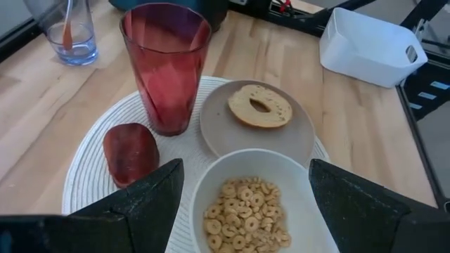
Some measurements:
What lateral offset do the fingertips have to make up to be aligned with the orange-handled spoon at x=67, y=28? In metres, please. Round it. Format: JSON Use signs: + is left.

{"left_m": 0.25}

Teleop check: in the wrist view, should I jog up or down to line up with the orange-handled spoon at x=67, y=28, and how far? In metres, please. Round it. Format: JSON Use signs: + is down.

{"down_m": -0.08}

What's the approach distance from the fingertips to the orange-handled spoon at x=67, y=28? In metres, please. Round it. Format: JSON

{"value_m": 0.27}

